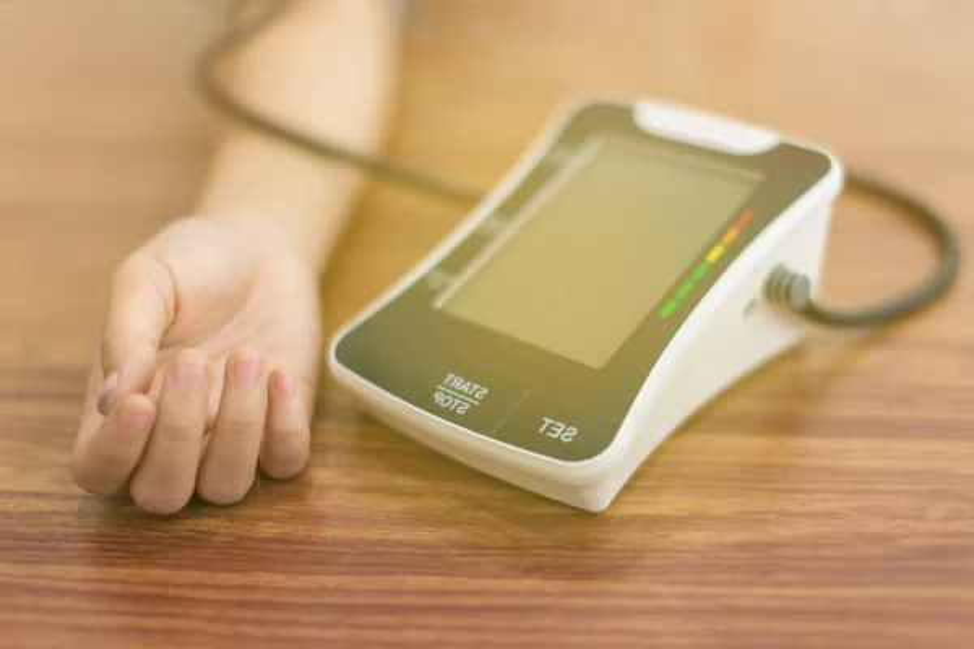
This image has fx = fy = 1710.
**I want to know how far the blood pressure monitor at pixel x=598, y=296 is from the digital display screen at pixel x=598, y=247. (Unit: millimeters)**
21

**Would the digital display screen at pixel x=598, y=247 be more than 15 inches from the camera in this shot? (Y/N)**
Y

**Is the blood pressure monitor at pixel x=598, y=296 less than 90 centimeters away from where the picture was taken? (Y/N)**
Y

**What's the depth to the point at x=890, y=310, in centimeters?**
49.0

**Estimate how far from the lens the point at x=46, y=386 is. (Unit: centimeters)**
48.2

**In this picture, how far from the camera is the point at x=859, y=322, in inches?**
19.2

